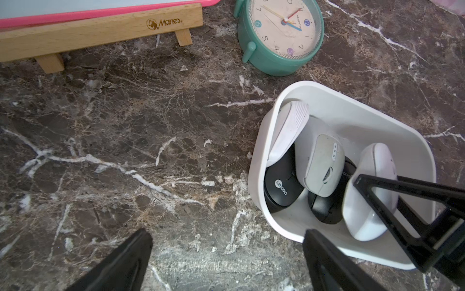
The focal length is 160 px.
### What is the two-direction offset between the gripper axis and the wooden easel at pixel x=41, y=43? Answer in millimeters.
left by 165 millimeters, up by 99 millimeters

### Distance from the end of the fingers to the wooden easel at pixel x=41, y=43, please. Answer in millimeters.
approximately 220 millimeters

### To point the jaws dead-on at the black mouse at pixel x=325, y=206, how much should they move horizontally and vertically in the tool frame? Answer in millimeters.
right by 133 millimeters, down by 81 millimeters

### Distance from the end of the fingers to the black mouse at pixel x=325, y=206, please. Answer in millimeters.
approximately 185 millimeters

